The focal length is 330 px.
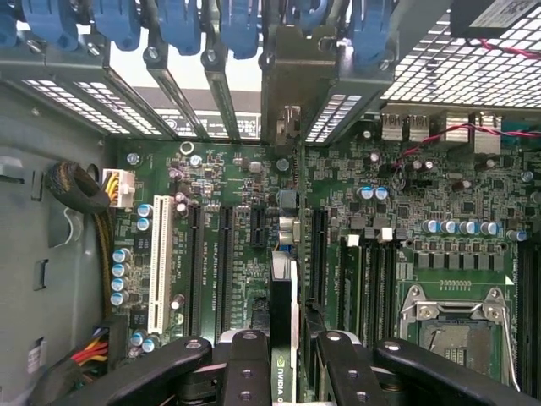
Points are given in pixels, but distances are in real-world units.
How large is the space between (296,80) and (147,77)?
0.187 ft

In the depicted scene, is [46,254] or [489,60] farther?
[46,254]

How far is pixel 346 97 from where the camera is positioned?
13.5 centimetres

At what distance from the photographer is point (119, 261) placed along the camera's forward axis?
21.3cm

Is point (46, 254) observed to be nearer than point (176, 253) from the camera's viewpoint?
Yes

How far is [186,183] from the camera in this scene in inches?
8.75

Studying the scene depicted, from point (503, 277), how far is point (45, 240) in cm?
28.1

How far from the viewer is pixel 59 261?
0.17 meters

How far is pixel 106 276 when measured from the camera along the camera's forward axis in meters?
0.21

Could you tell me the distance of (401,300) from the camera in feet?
0.73

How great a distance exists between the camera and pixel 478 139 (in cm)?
20.0

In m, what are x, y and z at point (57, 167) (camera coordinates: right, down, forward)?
(-0.103, -0.019, 0.160)

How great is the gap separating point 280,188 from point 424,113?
0.10 meters

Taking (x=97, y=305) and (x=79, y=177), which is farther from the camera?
(x=97, y=305)

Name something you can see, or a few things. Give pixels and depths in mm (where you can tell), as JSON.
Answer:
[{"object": "motherboard", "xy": [398, 203], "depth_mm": 227}, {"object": "gpu", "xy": [284, 297]}]

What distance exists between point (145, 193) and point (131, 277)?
0.06 meters

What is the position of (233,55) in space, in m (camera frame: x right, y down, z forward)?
(-0.012, -0.051, 0.111)

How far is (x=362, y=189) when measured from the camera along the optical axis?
221mm
